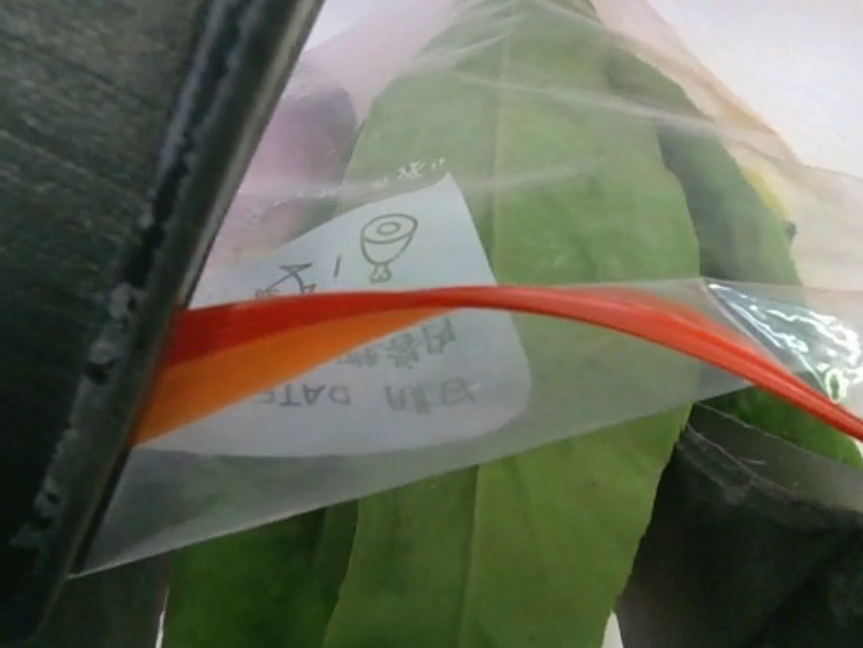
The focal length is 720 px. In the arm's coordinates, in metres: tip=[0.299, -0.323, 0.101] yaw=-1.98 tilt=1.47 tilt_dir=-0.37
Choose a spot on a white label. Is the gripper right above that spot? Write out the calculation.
White label: pixel (447, 379)
Spot straight below the gripper: (493, 477)
Gap right in the image ≈ 0.027 m (measured parallel to the ground, though from here the point appears left of the landing spot)
Gap up in the image ≈ -0.027 m (measured parallel to the ground, though from here the point appears above the landing spot)
Image right, in the arm's axes = (cos(yaw), sin(yaw)) = (cos(-1.98), sin(-1.98)) = (-0.398, -0.917)
Image up, in the arm's axes = (-sin(yaw), cos(yaw)) = (0.917, -0.398)
Move = gap right * image right + gap up * image up = 0.027 * (-0.398, -0.917) + (-0.027) * (0.917, -0.398) = (-0.036, -0.014) m
Goal = tip + move = (0.299, -0.323) + (-0.036, -0.014) = (0.263, -0.337) m
Distance to move = sqrt((-0.036)^2 + (-0.014)^2) = 0.039 m
Lined up (within 0.02 m)? 0.039 >= 0.02, so no
